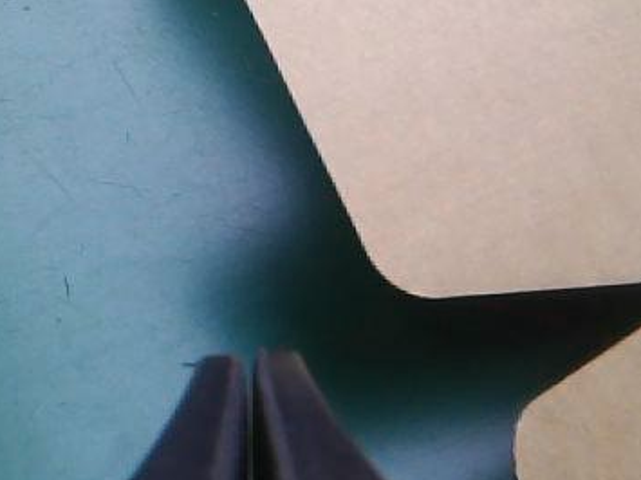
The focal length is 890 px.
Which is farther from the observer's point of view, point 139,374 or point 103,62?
point 103,62

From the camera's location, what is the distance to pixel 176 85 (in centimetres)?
35.2

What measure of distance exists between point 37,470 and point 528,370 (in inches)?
6.28

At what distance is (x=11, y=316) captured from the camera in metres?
0.283

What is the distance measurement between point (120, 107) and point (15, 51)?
51 millimetres

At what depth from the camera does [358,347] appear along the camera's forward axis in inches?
11.81

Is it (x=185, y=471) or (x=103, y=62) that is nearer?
(x=185, y=471)

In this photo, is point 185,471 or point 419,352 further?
point 419,352

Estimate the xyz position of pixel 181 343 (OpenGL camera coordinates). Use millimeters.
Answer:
(-45, -34, -289)

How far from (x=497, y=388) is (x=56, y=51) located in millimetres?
211

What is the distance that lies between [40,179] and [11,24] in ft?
0.271

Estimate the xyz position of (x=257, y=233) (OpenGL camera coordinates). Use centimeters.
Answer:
(-2.3, 0.2, -31.9)

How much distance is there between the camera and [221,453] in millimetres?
90

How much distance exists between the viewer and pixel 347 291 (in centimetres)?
31.1

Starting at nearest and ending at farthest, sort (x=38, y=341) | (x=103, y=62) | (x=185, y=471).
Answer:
(x=185, y=471) < (x=38, y=341) < (x=103, y=62)

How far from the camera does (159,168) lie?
0.326m

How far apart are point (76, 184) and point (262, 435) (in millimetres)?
235

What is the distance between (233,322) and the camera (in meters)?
0.296

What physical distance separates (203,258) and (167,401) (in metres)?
0.054

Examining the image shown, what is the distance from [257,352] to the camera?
292 millimetres

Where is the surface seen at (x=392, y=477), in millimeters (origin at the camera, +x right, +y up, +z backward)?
(21, -71, -278)

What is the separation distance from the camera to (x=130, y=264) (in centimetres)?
30.2

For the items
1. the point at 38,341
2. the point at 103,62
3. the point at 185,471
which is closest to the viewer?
the point at 185,471
